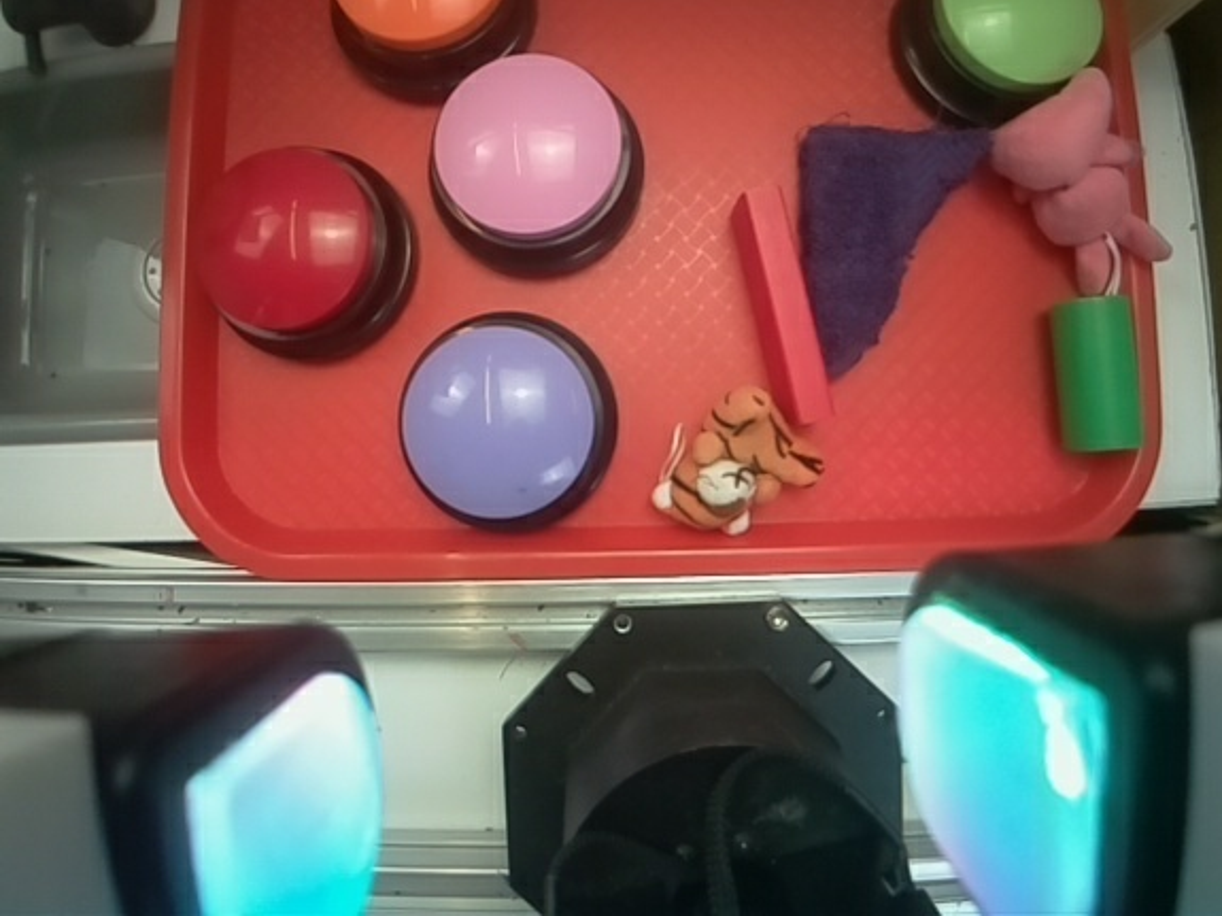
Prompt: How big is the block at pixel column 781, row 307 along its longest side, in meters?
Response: 0.091

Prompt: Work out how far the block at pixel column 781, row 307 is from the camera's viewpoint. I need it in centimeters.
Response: 26.1

